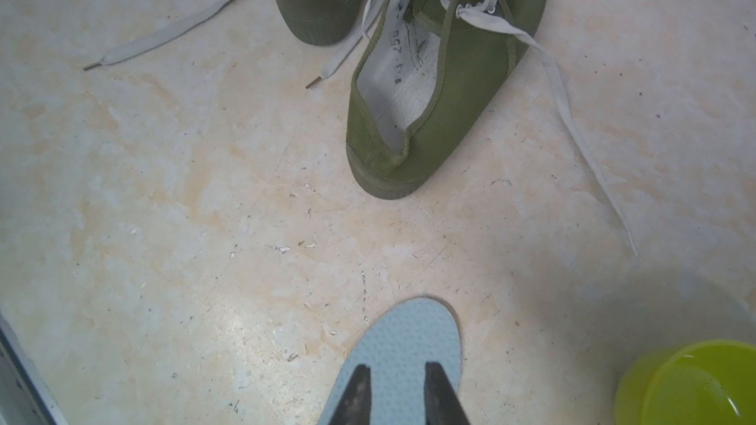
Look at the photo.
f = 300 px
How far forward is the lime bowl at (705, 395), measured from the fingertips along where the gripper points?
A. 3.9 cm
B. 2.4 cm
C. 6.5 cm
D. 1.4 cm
C. 6.5 cm
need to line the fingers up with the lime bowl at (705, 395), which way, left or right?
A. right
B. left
A. right
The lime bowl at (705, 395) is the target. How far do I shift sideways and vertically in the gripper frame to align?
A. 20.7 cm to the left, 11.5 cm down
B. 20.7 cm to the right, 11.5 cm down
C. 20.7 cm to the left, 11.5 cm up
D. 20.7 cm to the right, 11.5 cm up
B. 20.7 cm to the right, 11.5 cm down
